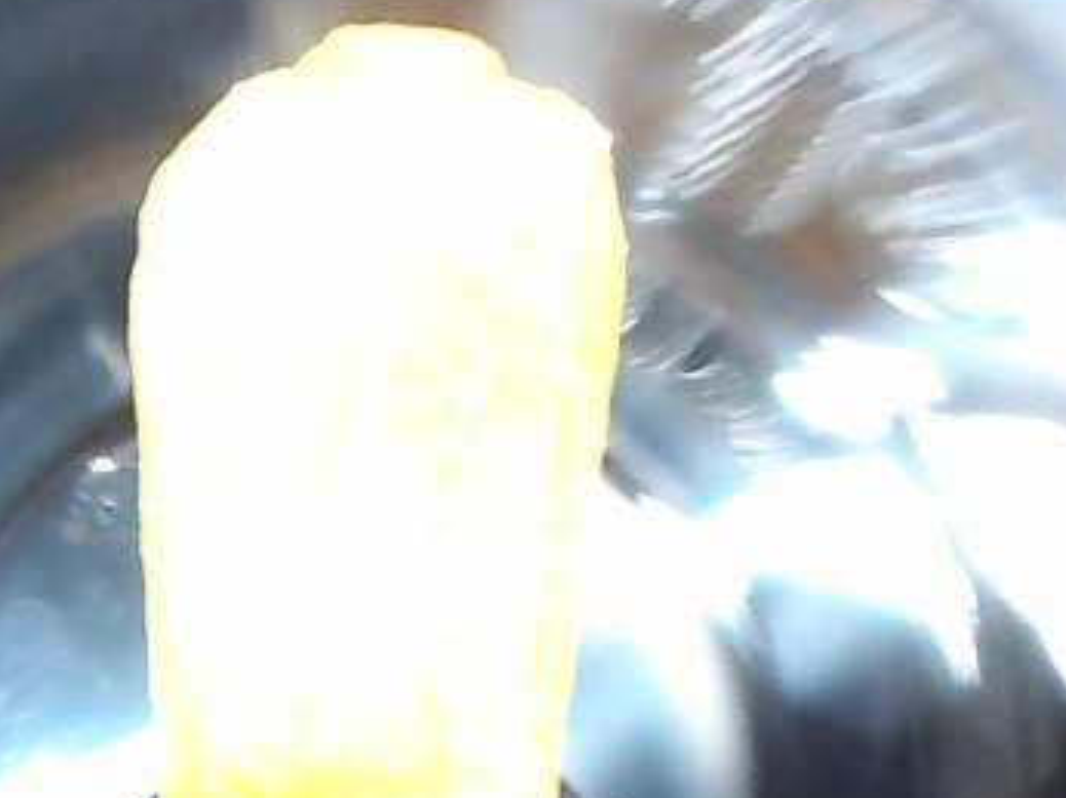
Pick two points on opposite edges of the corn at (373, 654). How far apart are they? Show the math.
Physical size ~ 2.9 cm
Edge pixels: (152, 654), (574, 654)
Apparent size = 574 - 152 = 422 px
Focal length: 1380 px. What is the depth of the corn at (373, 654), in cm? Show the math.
Depth = focal length * physical size / apparent size = 1380 * 2.9 / 422 = 9.5 cm
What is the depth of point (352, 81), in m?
0.088
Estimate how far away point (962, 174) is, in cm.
16.7
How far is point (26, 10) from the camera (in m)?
0.168
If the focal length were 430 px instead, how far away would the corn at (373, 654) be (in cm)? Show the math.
Depth = focal length * physical size / apparent size = 430 * 2.9 / 422 = 3.0 cm
